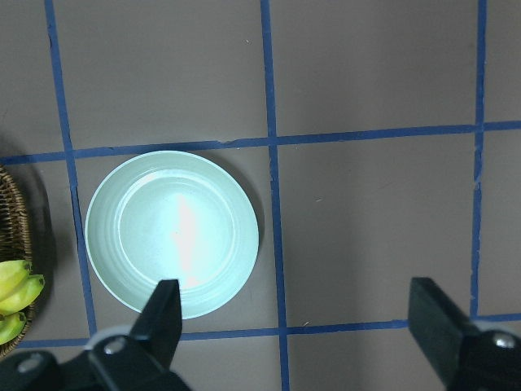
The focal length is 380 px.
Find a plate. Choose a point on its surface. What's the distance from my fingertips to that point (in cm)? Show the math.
Where the fingertips would meet: pixel (294, 286), depth ≈ 15.9 cm
Plate: pixel (168, 216), depth ≈ 45.1 cm
Ahead = object depth - fingertip depth = 45.1 - 15.9 = 29.2 cm
Right of the fingertips ≈ -12.7 cm
Down from the fingertips ≈ -1.3 cm
Distance = sqrt(ahead^2 + right^2 + down^2) = sqrt(29.2^2 + (-12.7)^2 + (-1.3)^2) = 31.9 cm
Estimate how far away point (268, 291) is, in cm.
47.2
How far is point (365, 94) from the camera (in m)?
0.434
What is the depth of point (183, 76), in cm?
43.2
